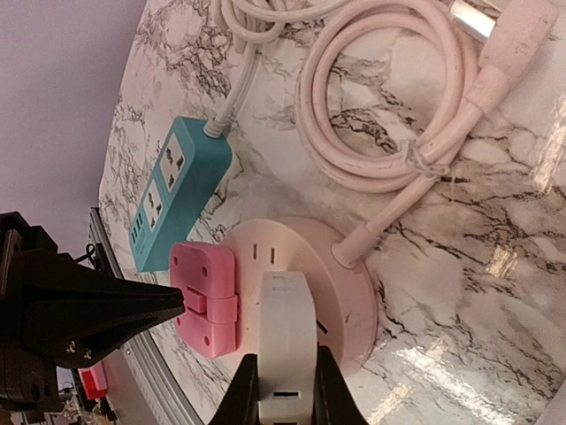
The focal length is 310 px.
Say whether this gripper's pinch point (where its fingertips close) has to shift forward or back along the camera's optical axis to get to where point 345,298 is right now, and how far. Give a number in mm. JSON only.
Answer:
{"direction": "forward", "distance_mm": 24}

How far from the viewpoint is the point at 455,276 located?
0.108m

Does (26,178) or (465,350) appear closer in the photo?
(465,350)

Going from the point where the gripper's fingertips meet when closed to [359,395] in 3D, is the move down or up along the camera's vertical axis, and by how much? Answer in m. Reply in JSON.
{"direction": "down", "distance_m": 0.046}

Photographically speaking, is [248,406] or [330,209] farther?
[330,209]

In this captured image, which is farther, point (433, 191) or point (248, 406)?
point (433, 191)

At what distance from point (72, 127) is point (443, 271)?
0.626m

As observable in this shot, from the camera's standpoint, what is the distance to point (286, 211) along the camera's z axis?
6.97 inches

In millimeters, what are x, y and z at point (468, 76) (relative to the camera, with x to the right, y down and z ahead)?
(72, -50, 91)

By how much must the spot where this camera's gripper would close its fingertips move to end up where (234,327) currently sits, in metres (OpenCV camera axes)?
(-0.024, 0.013, 0.066)

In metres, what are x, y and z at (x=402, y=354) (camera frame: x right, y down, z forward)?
(0.059, 0.067, 0.123)

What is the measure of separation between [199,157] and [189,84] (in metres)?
0.113

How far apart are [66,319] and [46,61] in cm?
53.8

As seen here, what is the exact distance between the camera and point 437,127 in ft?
0.325

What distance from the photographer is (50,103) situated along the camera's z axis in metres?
0.440

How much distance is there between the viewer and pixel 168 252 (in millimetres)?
267

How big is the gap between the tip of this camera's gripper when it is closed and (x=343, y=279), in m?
0.045

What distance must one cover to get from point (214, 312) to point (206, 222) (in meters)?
0.099

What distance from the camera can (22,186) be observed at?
19.15 inches

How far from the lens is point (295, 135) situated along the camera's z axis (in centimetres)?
17.1

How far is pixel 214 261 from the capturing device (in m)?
0.153

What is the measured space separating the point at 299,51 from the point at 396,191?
104 mm

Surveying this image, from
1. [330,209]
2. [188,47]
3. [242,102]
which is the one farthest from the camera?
[188,47]

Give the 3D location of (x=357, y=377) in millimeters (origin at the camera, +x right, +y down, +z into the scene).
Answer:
(43, 87, 139)

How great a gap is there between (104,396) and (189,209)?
770mm

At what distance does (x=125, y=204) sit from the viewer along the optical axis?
40.4 centimetres

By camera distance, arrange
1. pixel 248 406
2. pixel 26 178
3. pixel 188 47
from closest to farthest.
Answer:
pixel 248 406, pixel 188 47, pixel 26 178
